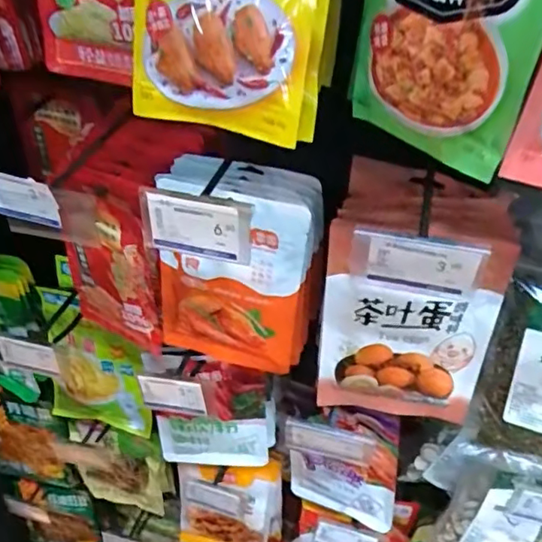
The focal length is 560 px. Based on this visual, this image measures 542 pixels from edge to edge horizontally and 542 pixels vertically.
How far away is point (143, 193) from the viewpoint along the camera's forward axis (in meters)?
0.385

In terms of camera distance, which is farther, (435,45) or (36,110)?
(36,110)

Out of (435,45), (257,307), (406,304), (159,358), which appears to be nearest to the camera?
(435,45)

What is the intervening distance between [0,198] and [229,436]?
363 mm

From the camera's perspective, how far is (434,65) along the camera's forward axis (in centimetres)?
35.0

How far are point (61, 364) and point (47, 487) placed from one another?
19.01 inches

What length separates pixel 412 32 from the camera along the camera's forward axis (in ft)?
1.158

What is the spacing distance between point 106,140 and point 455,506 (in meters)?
0.507

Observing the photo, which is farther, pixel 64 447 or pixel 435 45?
pixel 64 447

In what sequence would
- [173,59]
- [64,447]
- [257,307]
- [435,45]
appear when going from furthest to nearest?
[64,447], [257,307], [173,59], [435,45]

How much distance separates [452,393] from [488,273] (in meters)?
0.121

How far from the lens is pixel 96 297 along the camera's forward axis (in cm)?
55.5

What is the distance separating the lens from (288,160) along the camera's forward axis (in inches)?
19.18

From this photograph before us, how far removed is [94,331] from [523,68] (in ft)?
1.736

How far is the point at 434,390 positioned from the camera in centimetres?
46.4

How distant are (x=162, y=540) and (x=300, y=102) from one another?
95.1 cm

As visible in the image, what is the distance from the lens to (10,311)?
0.730 m

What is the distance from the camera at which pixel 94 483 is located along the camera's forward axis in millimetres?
839

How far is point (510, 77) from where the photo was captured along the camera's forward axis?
1.051 ft

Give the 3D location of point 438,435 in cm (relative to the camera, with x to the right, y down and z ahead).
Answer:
(18.9, 18.7, 61.7)

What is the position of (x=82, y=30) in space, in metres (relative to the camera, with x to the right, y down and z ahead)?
(-0.151, -0.188, 0.470)

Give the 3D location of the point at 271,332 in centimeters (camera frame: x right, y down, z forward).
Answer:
(0.0, 5.5, 48.6)

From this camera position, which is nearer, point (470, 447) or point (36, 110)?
point (470, 447)
